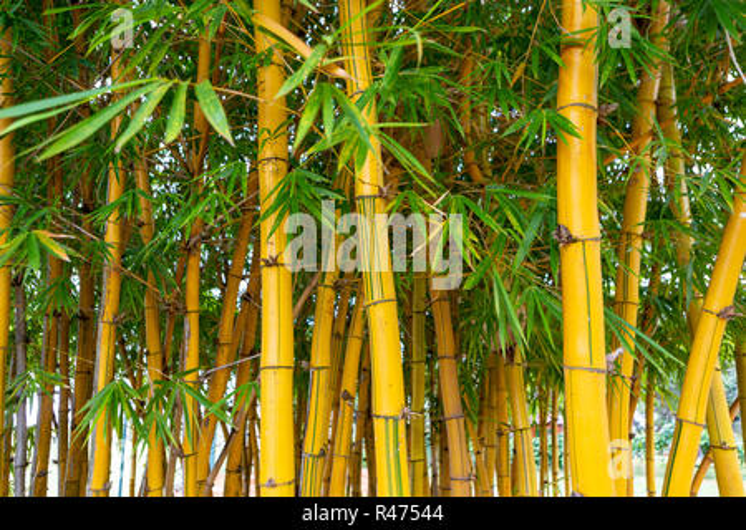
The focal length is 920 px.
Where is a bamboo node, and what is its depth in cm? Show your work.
Location: (571, 237)
Edges: (552, 234), (599, 240)
Span in the image = √((599 − 552)² + (240 − 234)²) = 47 px
Physical span ≈ 8.3 cm
Depth = focal length × physical span / span in the image = 920 × 8.3 / 47 = 162.5 cm
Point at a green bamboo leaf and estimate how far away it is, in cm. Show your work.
Location: (93, 123)
Edges: (38, 158), (159, 81)
Span in the image = √((159 − 38)² + (158 − 81)²) = 143 px
Physical span ≈ 20.7 cm
Depth = focal length × physical span / span in the image = 920 × 20.7 / 143 = 133.2 cm
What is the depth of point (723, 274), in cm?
175.5
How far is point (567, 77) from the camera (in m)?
1.654
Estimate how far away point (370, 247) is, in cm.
164.6
